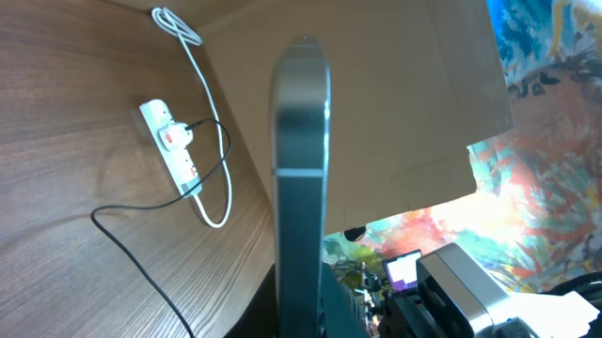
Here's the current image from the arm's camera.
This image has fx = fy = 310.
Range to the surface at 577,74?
The surface at 577,74 sits about 222.2cm away.
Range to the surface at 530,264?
The surface at 530,264 sits about 261.2cm away.
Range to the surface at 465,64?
The surface at 465,64 sits about 86.8cm away.
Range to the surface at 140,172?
The surface at 140,172 sits about 53.9cm away.
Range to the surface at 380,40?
The surface at 380,40 sits about 87.6cm away.
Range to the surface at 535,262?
The surface at 535,262 sits about 260.6cm away.
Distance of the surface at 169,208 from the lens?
Depth: 58.0cm.
